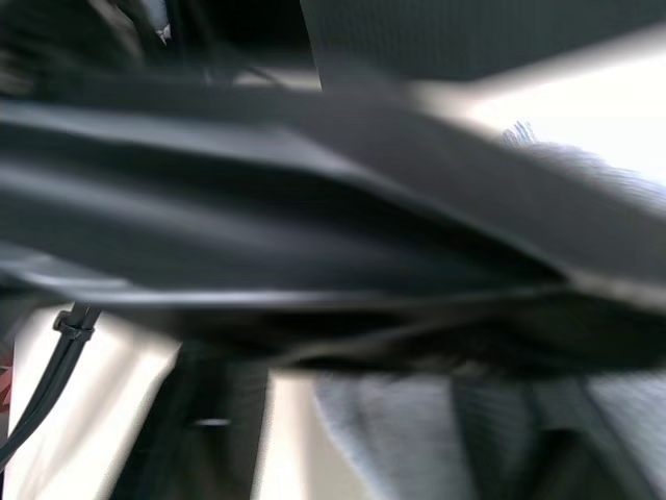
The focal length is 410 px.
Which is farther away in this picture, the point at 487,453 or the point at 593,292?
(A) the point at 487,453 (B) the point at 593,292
B

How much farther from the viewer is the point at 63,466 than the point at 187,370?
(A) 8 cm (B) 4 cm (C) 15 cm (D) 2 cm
C

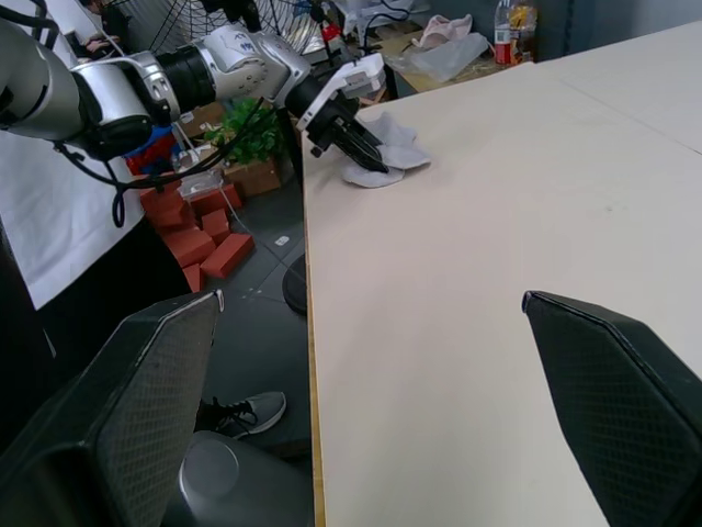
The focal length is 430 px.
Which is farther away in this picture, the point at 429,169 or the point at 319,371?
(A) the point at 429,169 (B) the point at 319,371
A

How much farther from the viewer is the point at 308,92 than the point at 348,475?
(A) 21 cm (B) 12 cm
A

